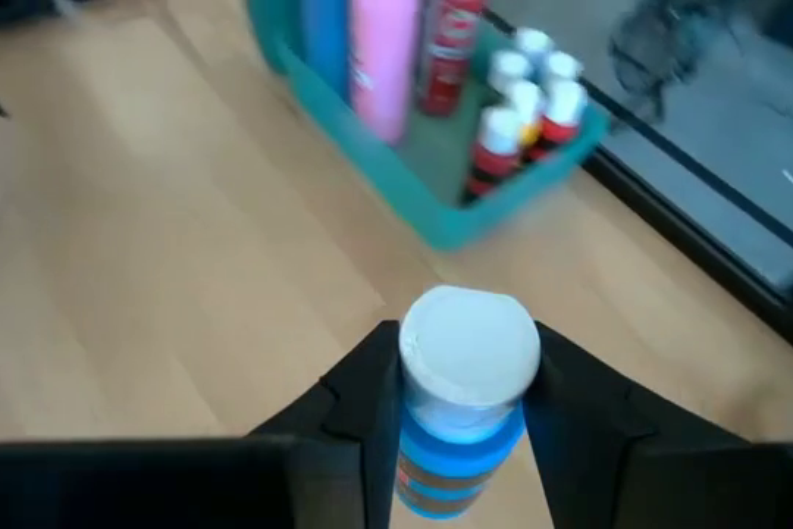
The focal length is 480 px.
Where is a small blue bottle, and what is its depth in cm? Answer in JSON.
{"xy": [332, 58], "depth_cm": 41.0}
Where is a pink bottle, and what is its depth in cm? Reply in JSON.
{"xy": [375, 83], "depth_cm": 38.6}
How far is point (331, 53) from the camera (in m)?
0.408
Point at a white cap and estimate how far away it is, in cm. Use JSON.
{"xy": [500, 134], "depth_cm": 33.8}
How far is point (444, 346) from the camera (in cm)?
9.0
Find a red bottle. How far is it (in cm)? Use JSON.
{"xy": [444, 59], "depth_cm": 42.2}
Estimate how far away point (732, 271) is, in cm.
40.4
